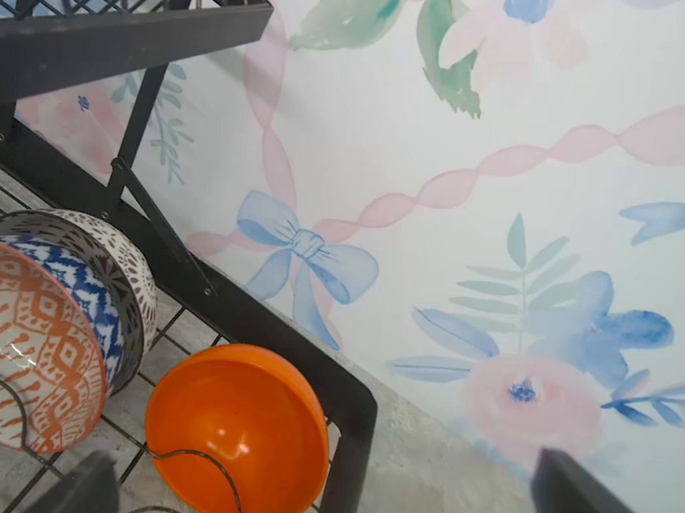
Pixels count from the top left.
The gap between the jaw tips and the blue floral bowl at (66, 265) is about 18 centimeters.
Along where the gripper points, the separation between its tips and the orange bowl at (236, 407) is 14 centimeters.
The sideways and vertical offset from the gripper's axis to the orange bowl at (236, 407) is 6 centimeters to the left and 13 centimeters down.
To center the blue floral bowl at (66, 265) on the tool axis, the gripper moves 13 centimeters to the left and 3 centimeters down.
